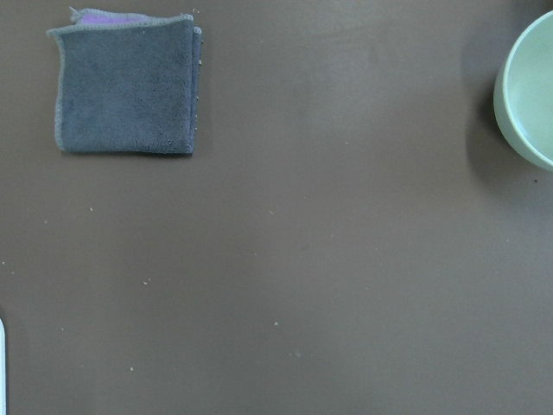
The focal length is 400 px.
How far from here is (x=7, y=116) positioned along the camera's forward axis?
374mm

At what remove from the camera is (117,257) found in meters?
0.363

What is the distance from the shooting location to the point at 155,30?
36.1 cm

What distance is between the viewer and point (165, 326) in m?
0.358

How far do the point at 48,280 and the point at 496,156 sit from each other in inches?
16.48

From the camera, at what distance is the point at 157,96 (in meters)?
0.358

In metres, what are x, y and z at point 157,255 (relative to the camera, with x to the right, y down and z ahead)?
(-0.108, 0.045, 0.362)

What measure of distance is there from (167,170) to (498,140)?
0.978 feet

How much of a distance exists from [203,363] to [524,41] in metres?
0.374

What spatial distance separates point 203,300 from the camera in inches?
14.10

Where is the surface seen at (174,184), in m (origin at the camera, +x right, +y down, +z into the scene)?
(-0.094, -0.020, 0.364)

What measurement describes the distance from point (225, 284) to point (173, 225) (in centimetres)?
7.2

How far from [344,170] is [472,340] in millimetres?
185

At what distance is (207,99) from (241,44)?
0.060 meters

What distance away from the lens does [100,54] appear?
0.363 meters

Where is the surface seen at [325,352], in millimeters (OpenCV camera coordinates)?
(42, 128, 351)

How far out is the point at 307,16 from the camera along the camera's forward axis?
1.204 ft

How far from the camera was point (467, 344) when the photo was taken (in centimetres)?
34.7
